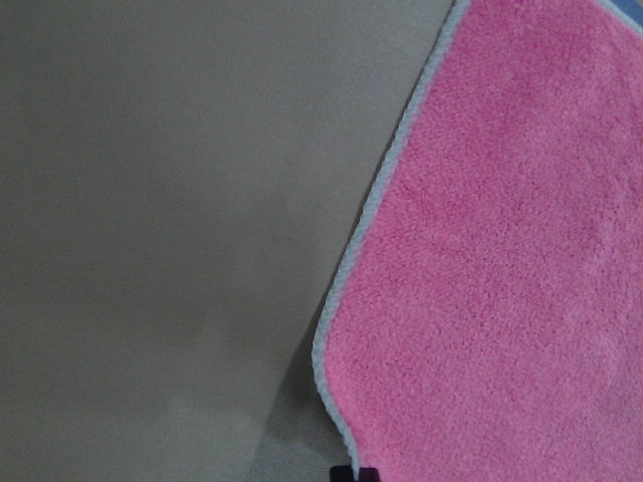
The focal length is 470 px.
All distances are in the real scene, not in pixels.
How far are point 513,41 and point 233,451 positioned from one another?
0.20 meters

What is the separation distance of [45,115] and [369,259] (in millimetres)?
120

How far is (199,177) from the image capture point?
6.32 inches

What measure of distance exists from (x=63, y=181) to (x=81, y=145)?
0.042 feet

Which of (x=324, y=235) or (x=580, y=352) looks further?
(x=580, y=352)

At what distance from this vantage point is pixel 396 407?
19.1 centimetres

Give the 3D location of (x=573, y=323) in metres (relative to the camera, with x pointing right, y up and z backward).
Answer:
(0.119, -0.038, -0.219)

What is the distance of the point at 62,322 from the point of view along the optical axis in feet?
0.49

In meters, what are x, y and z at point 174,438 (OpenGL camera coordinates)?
(-0.053, -0.070, -0.166)

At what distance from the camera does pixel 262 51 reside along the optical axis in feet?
0.54

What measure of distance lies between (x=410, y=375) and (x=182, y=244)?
10.5cm

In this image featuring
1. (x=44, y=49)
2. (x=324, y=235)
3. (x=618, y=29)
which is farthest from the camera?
(x=618, y=29)

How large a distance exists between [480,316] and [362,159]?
0.09 metres

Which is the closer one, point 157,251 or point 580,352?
point 157,251

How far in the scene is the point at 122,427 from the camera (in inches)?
6.30

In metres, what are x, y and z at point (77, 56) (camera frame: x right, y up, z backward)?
(-0.076, 0.058, -0.145)

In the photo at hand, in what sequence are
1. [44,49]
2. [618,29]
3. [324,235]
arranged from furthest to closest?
[618,29] → [324,235] → [44,49]

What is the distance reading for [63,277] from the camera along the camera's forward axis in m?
0.15

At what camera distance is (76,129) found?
0.482 feet

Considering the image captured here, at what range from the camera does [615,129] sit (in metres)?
0.22

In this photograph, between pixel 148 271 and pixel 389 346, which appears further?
pixel 389 346

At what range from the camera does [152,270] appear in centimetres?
15.8

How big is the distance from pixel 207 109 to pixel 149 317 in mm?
74
